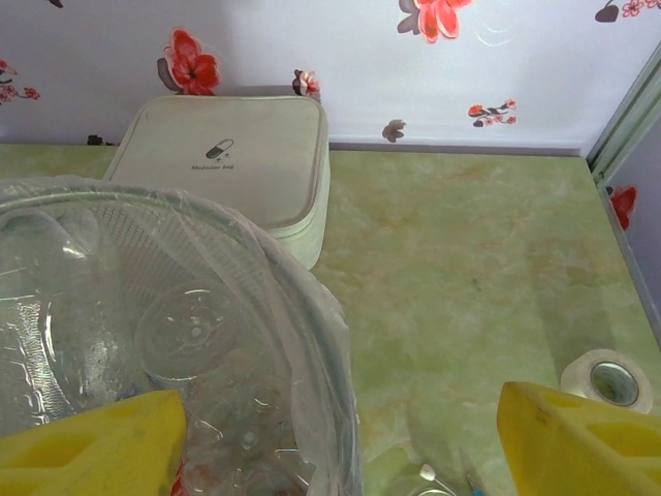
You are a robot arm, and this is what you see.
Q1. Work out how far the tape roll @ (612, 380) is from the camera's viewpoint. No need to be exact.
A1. approximately 378 millimeters

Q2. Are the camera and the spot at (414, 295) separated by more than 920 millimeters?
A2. no

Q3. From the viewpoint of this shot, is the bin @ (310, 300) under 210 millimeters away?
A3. yes

